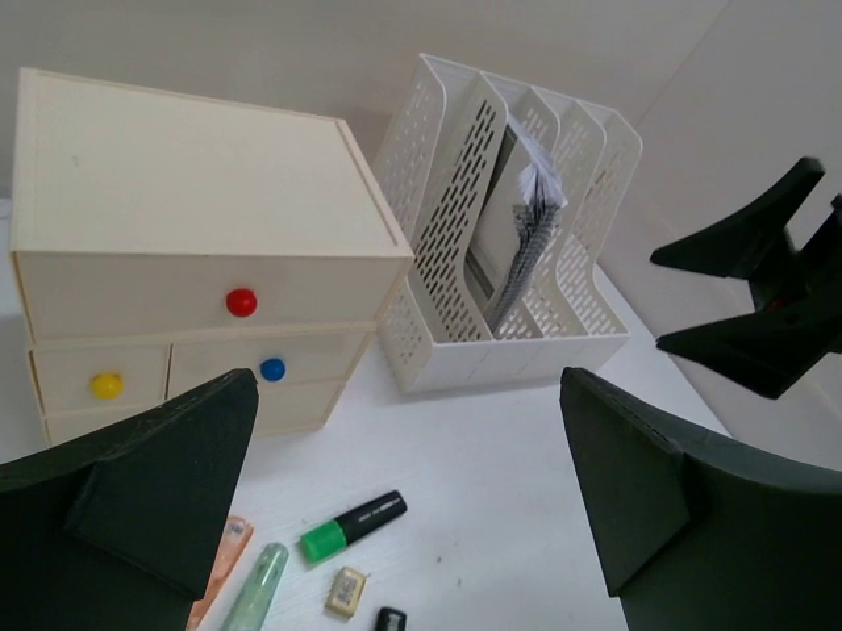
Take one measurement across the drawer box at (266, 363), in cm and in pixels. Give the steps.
True size ≈ 14.4 cm
Edge pixels: (171, 368), (355, 359)
Size in the image = √((355 - 171)² + (368 - 359)²) = 184 px
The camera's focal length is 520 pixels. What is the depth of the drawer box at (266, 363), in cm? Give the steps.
Depth = focal length · true size / size in the image = 520 · 14.4 / 184 = 40.7 cm
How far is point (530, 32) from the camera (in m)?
0.670
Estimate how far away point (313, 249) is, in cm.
32.8
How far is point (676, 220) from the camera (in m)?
0.858
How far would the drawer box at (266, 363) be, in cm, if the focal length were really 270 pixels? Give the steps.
Depth = focal length · true size / size in the image = 270 · 14.4 / 184 = 21.1 cm
